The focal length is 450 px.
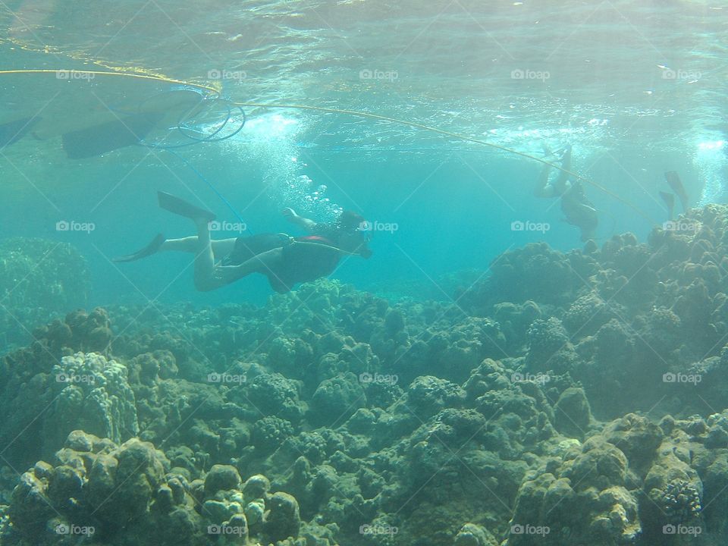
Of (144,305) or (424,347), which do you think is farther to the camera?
(144,305)

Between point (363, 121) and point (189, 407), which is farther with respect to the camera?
point (363, 121)

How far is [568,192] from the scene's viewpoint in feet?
52.9

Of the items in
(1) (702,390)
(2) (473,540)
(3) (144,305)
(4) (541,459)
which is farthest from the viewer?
(3) (144,305)

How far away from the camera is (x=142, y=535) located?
12.8ft

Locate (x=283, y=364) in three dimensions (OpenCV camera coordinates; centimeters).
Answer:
(-172, 194, 950)

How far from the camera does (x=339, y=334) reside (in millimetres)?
10477

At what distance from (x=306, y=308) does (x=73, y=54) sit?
9808 millimetres

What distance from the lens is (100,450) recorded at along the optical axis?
4691 millimetres

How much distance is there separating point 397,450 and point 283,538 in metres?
2.17

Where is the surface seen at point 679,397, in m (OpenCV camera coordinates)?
(4.91, 1.94, 6.95)

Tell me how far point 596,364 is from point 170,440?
6.94 m

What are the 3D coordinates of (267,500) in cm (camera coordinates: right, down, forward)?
(-103, 241, 475)

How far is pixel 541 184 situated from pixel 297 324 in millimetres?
10675

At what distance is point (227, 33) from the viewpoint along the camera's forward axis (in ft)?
38.1

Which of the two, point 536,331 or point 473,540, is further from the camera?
point 536,331

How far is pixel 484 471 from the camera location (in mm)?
5027

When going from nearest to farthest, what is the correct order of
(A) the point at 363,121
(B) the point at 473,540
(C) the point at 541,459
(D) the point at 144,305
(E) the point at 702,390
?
(B) the point at 473,540 < (C) the point at 541,459 < (E) the point at 702,390 < (D) the point at 144,305 < (A) the point at 363,121

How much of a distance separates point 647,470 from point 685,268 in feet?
20.2

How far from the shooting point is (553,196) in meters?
16.6

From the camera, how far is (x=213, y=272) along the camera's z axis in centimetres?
1136

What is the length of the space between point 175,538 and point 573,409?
5.45 metres

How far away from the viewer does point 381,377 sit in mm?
9094
